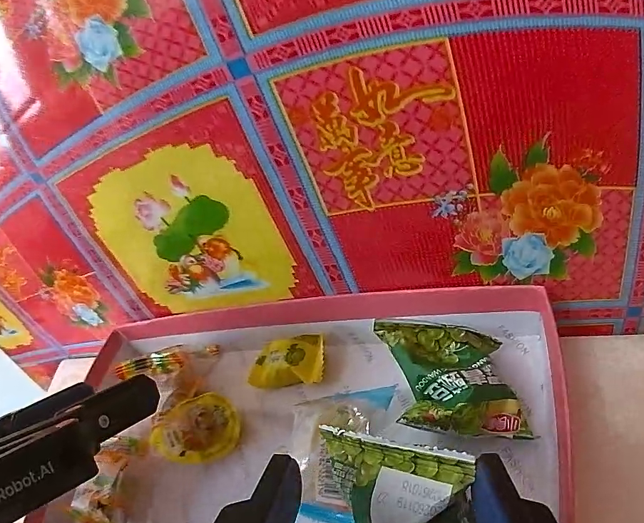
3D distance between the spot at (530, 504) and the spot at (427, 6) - 14.5 cm
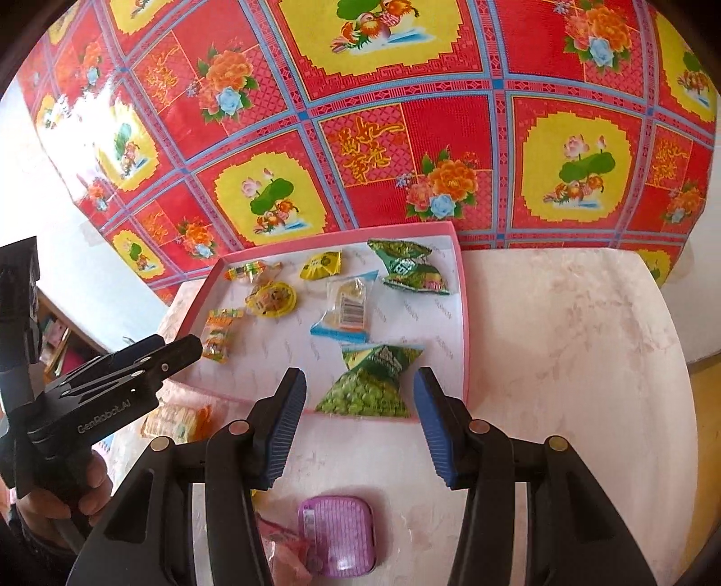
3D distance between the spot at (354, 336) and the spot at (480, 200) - 16.0 cm
